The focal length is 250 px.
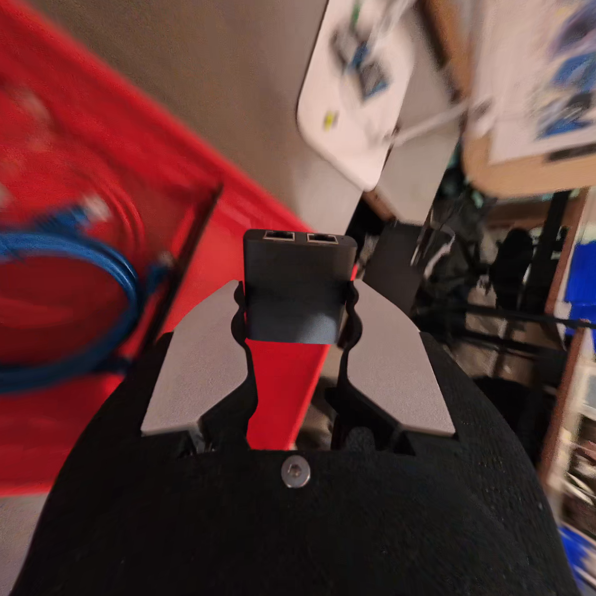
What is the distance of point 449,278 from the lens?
187.1 centimetres

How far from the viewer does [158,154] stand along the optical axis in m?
0.173

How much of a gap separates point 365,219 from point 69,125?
394 millimetres

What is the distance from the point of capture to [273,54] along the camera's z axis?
0.273 m

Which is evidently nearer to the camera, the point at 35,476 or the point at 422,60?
the point at 35,476

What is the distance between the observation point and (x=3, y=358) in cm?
18.5

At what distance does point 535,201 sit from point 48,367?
120.57 inches

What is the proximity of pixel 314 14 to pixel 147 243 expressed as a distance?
0.330m

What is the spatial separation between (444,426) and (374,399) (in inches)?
0.67

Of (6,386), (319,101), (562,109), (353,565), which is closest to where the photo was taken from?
(353,565)

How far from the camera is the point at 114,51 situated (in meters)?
0.200

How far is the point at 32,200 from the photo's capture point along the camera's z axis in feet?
0.585

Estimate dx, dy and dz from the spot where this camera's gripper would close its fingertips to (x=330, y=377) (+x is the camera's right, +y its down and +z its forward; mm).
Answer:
(53, 137, 261)

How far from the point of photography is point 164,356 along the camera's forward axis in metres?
0.082

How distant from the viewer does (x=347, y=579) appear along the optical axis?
0.124 ft

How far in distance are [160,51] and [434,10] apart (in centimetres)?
43.4

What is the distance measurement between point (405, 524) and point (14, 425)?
233mm

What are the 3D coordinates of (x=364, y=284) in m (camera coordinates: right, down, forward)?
(0.032, -0.007, 0.120)

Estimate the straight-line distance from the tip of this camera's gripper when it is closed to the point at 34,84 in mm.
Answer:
192

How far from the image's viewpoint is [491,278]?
5.823 ft

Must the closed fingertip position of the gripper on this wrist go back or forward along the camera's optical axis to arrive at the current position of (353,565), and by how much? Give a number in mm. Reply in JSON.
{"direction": "back", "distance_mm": 106}

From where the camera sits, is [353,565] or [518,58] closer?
[353,565]

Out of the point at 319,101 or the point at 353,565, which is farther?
the point at 319,101

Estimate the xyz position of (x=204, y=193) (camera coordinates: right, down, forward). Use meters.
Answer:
(-0.076, -0.085, 0.205)

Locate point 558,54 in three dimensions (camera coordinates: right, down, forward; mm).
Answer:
(209, -196, 201)

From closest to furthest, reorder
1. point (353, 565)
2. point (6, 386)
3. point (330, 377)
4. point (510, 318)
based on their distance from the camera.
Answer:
point (353, 565) → point (6, 386) → point (330, 377) → point (510, 318)

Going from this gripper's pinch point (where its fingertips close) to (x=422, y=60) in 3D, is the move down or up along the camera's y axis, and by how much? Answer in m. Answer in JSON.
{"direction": "up", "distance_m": 0.388}
